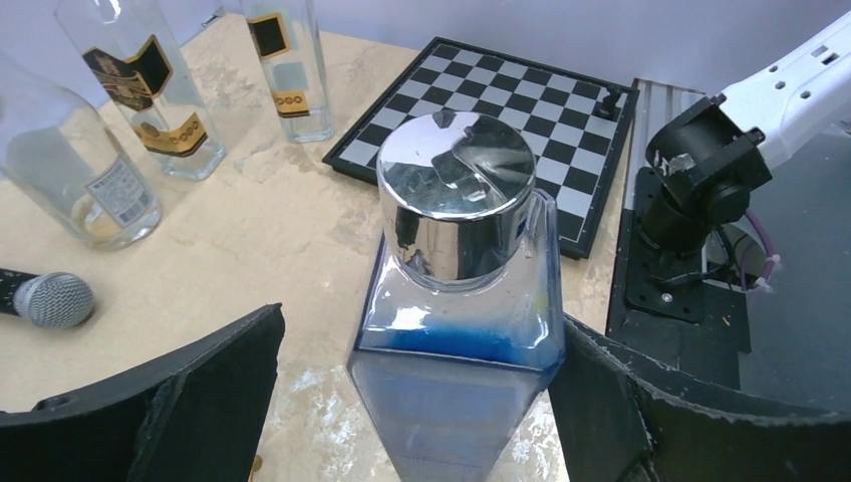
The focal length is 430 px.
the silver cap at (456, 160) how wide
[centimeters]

About 3 centimeters.

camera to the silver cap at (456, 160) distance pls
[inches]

About 4 inches.

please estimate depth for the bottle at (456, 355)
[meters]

About 0.10 meters.

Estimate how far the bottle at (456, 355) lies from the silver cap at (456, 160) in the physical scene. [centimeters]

About 4 centimeters.

